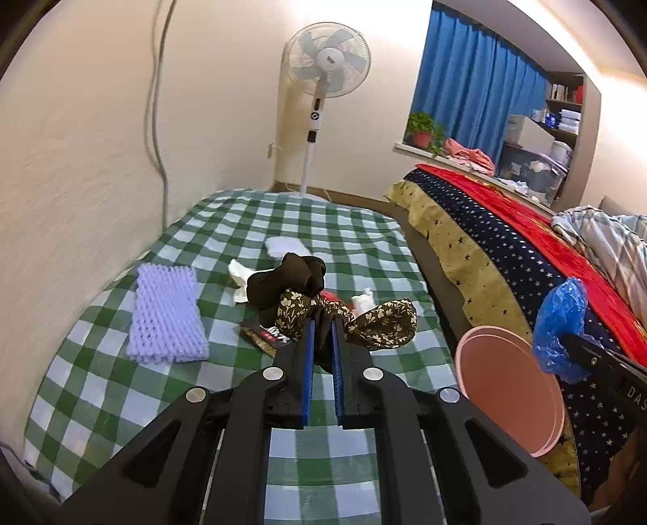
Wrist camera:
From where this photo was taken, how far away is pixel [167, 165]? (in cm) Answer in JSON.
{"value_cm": 34.9}
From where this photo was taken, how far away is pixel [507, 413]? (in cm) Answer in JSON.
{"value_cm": 31.7}
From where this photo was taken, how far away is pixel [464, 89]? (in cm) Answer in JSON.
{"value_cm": 166.5}
